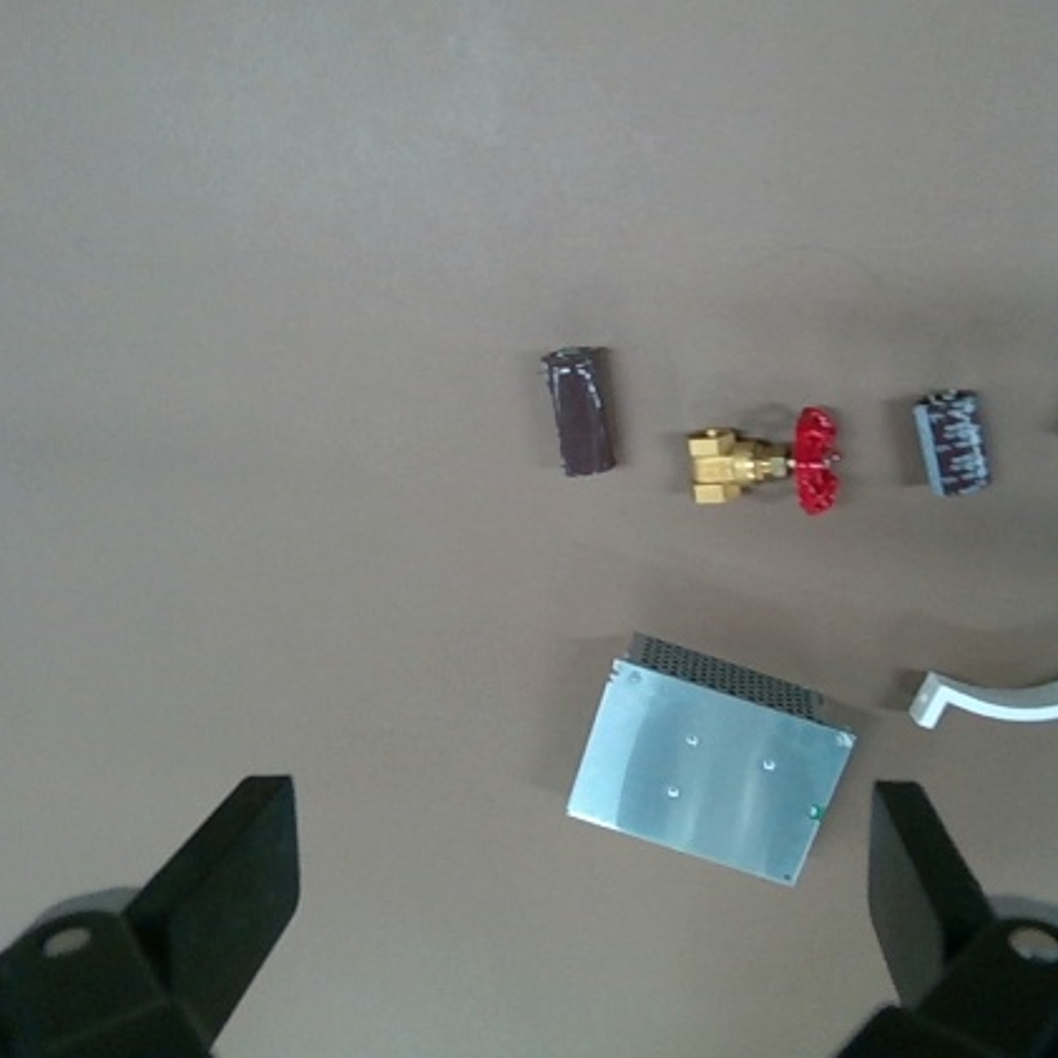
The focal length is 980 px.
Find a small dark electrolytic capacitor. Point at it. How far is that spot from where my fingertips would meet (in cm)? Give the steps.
Where the fingertips would meet: pixel (582, 833), depth ≈ 16.4 cm
Small dark electrolytic capacitor: pixel (951, 438), depth ≈ 46.7 cm
Ahead = object depth − fingertip depth = 46.7 − 16.4 = 30.3 cm
Right of the fingertips ≈ 15.8 cm
Down from the fingertips ≈ -7.5 cm
Straight-line distance = √(ahead² + right² + down²) = √(30.3² + 15.8² + (-7.5)²) = 35.0 cm
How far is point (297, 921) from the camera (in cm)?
60.3
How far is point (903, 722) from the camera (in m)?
0.535
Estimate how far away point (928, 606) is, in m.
0.518
